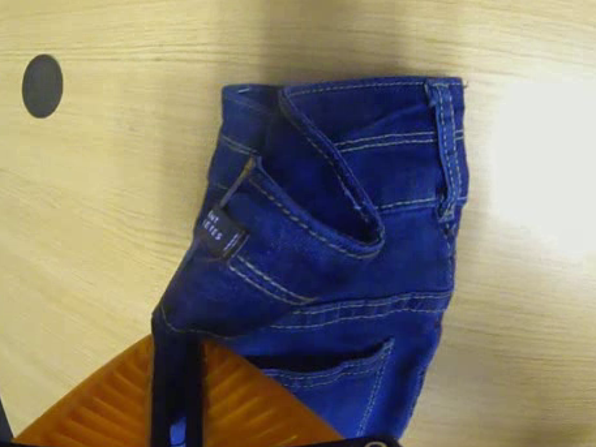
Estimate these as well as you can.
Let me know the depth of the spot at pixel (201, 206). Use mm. The depth is 252 mm.
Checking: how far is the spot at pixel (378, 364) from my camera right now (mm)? Around 193 mm.
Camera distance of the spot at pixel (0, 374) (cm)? It's roughly 44.8 cm from the lens.
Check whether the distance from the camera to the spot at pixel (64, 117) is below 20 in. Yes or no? Yes.
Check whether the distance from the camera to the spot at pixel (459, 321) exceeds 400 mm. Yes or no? No.
